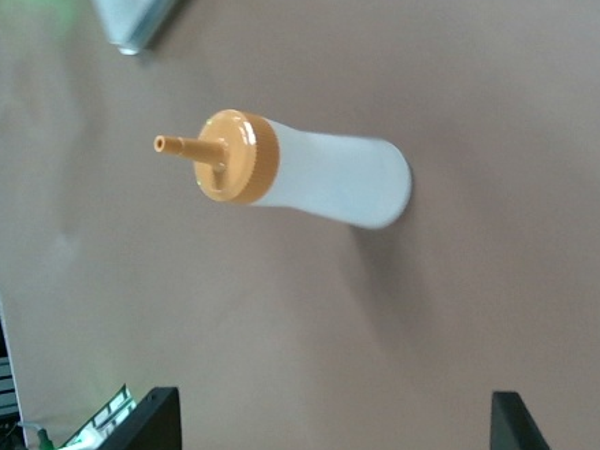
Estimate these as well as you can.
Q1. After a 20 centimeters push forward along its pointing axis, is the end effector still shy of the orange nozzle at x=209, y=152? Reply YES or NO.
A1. NO

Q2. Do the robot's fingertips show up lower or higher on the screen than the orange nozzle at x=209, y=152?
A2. lower

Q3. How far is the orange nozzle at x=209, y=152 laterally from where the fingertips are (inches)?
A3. left by 3.1 inches

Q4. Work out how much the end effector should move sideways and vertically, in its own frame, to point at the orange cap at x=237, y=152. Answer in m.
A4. left by 0.063 meters; up by 0.075 meters

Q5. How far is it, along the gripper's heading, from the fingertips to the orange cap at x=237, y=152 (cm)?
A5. 13.4 centimeters

